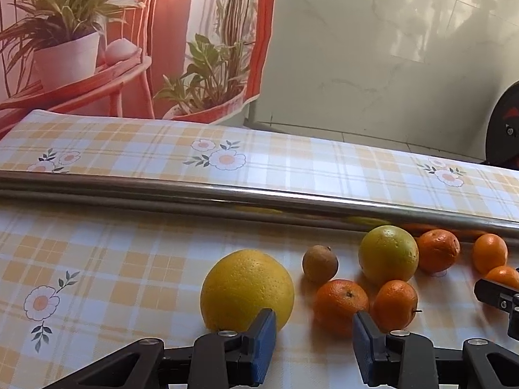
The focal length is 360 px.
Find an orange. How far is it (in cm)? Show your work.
Pixel: (439, 245)
Edge pixels: (436, 229), (441, 271)
Apparent span = √((441 − 436)² + (271 − 229)²) = 42 px
Actual span ≈ 3.5 cm
Distance = focal length × actual span ÷ apparent span = 360 × 3.5 ÷ 42 = 30.0 cm
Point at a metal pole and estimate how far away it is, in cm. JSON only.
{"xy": [128, 193], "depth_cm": 27.2}
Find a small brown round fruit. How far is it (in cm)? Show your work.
Pixel: (320, 262)
Edge pixels: (304, 274), (334, 254)
Apparent span = √((334 − 304)² + (274 − 254)²) = 36 px
Actual span ≈ 2.6 cm
Distance = focal length × actual span ÷ apparent span = 360 × 2.6 ÷ 36 = 26.0 cm
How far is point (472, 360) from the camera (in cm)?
8.1
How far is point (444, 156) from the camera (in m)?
1.533
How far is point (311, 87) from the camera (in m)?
1.293
